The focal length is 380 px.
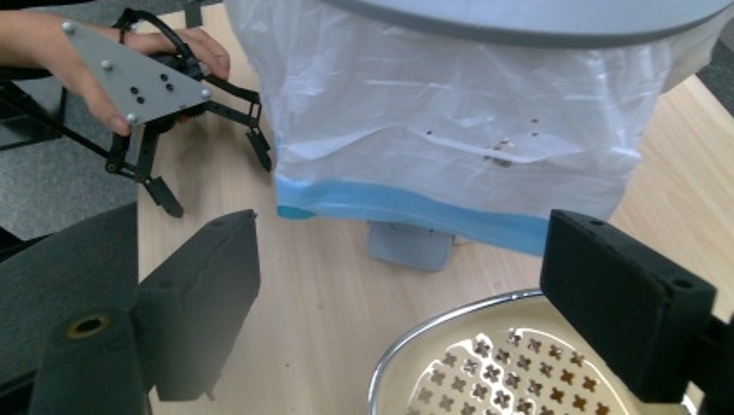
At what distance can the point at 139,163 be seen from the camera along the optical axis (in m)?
0.31

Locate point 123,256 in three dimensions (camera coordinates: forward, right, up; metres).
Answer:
(0.409, -0.266, -0.055)

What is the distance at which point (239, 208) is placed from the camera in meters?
0.36

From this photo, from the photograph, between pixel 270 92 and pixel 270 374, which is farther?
pixel 270 374

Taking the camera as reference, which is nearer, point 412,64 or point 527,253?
point 412,64

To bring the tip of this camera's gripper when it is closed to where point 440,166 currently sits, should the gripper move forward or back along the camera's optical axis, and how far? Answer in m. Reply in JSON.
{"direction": "forward", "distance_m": 0.040}

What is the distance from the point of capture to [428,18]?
11.1cm

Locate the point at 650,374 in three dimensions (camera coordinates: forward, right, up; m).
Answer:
(0.067, 0.051, -0.030)

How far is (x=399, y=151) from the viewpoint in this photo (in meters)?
0.16

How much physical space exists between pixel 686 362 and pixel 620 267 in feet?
0.06

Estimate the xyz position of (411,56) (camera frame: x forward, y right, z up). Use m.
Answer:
(0.128, 0.015, 0.051)

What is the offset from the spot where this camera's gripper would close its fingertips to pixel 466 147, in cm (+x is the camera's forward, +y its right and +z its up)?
(2.7, 2.8, 2.8)

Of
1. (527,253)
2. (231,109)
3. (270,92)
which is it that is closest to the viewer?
(527,253)

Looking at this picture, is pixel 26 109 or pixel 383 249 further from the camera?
pixel 26 109

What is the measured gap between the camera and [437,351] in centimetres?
20.1

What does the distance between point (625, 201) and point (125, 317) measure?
403 mm

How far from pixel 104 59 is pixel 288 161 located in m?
0.17

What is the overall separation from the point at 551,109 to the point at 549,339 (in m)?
0.14

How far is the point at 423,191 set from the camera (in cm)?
16.6

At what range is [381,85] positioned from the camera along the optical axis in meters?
0.14

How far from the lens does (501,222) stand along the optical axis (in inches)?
6.07

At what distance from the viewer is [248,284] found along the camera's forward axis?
3.65 inches

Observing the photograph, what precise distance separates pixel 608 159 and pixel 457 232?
0.07 meters

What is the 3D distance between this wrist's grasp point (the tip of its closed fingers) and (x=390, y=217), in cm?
7.0

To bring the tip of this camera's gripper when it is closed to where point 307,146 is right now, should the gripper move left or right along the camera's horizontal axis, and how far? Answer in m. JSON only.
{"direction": "left", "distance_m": 0.035}

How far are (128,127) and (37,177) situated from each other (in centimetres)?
115.7

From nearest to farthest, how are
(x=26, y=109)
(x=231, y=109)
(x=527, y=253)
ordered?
(x=527, y=253) < (x=231, y=109) < (x=26, y=109)
